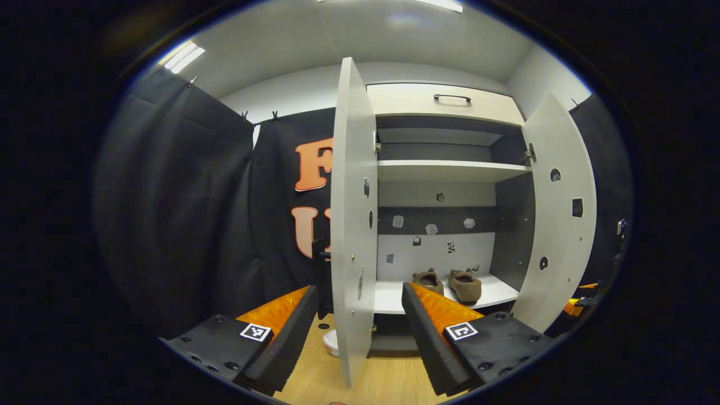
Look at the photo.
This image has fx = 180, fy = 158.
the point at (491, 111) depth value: 14.0 in.
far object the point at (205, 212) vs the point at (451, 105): The point at (205, 212).
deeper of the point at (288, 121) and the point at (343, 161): The point at (288, 121).
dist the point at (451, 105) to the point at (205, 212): 43.4 in.
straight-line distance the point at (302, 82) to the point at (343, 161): 55.8 in.
